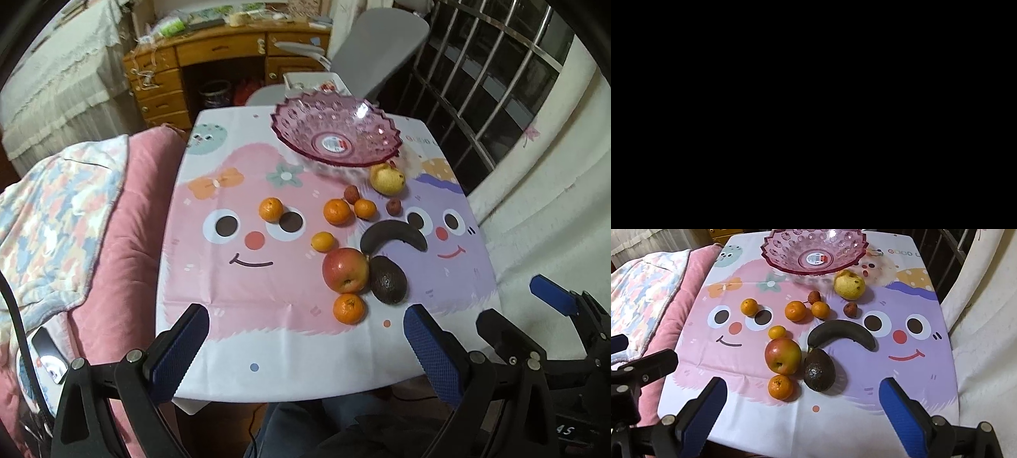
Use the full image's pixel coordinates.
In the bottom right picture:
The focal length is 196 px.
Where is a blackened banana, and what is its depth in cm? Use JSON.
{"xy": [843, 334], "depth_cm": 37.9}
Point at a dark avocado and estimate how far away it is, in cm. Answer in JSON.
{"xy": [819, 369], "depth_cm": 31.5}
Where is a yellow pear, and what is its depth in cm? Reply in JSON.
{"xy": [849, 285], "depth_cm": 39.5}
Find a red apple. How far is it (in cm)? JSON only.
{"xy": [784, 356], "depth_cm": 32.5}
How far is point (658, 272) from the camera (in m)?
0.812
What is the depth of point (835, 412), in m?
0.315
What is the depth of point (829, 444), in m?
0.285
